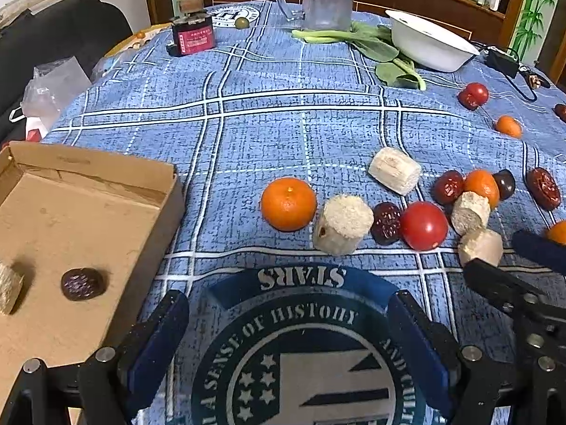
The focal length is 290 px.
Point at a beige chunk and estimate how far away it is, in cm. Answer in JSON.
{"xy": [346, 218], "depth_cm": 15.9}
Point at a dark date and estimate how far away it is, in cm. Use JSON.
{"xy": [81, 284], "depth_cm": 12.7}
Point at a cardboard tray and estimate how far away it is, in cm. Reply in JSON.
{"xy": [50, 209], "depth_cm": 17.2}
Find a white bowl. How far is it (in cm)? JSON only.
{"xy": [435, 47], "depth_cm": 29.8}
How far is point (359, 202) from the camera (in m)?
0.167
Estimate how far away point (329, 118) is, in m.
0.243
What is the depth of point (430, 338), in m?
0.078
